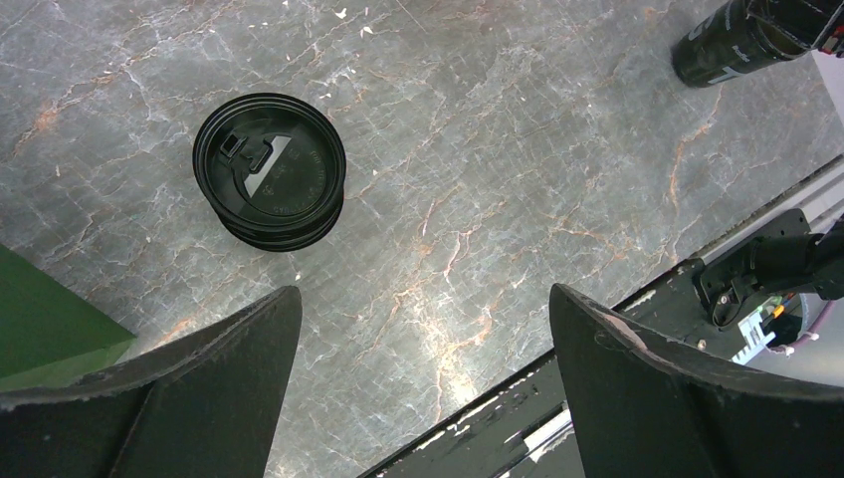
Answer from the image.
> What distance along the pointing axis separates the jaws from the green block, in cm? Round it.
2 centimeters
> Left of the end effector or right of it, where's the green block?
left
